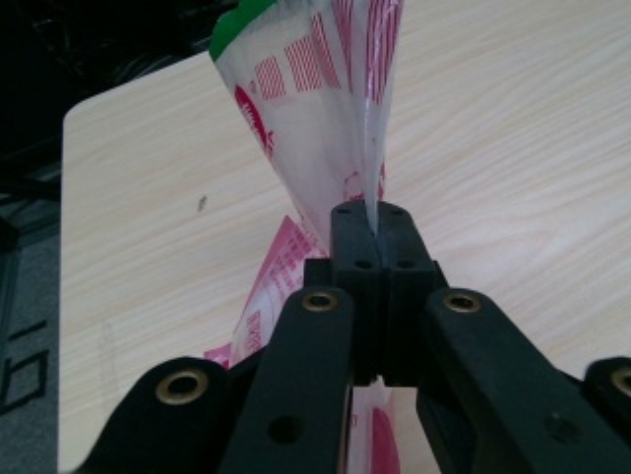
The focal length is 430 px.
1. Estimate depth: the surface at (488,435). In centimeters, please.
Approx. 5.4 cm.
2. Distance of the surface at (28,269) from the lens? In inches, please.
Approx. 49.0 in.
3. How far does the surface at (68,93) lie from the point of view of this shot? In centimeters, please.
Approx. 132.5 cm.
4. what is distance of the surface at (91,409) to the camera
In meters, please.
Approx. 0.247 m.
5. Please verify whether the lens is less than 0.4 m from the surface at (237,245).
Yes.
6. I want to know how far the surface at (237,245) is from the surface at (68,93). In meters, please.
Approx. 1.319 m.
